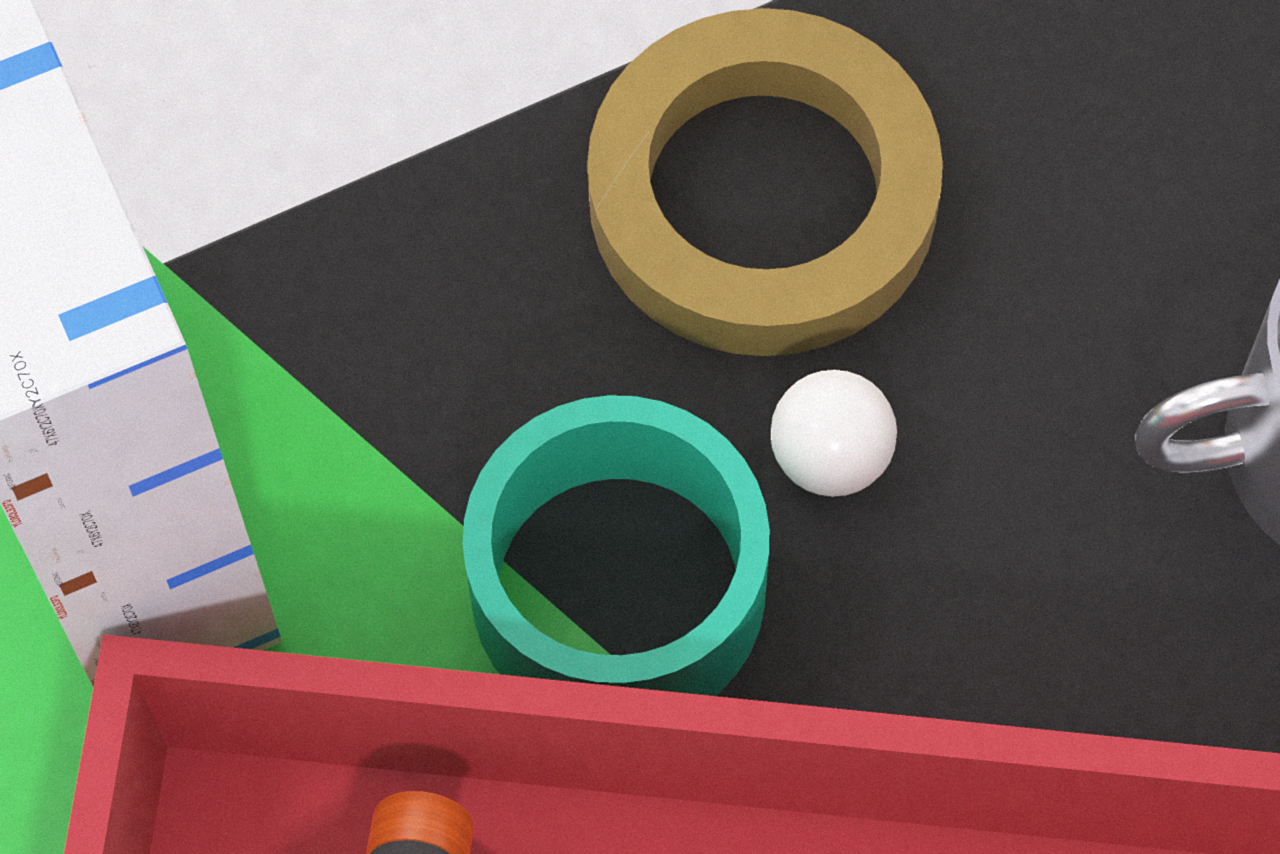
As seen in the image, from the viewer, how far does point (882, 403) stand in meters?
1.059

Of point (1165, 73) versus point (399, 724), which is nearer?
point (399, 724)

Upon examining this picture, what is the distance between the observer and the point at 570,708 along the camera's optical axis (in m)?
0.976

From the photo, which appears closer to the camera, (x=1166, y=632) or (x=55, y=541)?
(x=55, y=541)

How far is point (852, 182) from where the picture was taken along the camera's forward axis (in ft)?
3.689

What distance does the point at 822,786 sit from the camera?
3.315 feet

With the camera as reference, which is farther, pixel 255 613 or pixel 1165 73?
pixel 1165 73

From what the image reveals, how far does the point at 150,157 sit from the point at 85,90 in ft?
0.185

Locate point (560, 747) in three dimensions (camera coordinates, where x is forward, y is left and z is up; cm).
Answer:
(100.3, 2.4, -9.5)

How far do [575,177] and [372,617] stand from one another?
167 millimetres

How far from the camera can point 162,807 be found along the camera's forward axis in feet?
3.413

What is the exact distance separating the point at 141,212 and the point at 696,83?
2.531 feet

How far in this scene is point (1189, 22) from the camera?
1.147 m

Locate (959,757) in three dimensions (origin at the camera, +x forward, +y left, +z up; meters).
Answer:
(0.970, -0.092, -0.095)

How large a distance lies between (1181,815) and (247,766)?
0.286 meters

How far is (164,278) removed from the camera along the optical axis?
43.79 inches

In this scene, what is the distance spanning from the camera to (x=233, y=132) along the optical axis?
1.848 m

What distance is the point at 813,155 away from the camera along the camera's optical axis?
1.128 metres

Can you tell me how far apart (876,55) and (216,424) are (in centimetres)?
24.8

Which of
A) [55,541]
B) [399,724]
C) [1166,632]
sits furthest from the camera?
[1166,632]

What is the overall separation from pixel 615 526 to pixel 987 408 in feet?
0.416

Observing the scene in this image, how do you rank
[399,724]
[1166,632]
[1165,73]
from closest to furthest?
1. [399,724]
2. [1166,632]
3. [1165,73]

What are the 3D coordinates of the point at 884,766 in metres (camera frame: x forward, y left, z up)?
(0.985, -0.071, -0.099)
